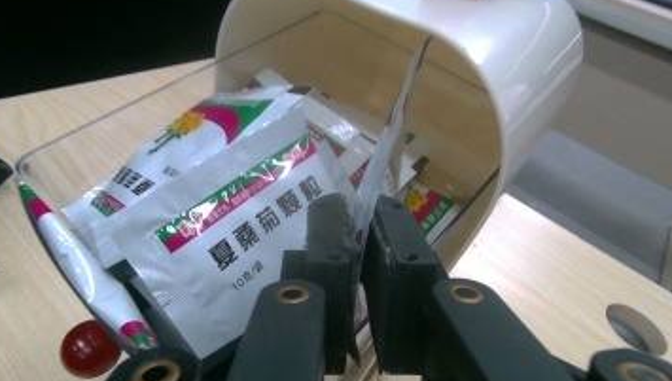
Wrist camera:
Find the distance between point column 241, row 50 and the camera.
Approx. 184mm.

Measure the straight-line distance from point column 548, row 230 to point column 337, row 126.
Approx. 329mm.

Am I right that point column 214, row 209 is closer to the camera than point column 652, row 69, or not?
Yep.

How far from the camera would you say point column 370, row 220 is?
Approx. 92mm.

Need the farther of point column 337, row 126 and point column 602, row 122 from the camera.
Point column 602, row 122.

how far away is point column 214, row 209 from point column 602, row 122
Approx. 1521mm.

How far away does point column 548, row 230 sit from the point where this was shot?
Approx. 429mm.

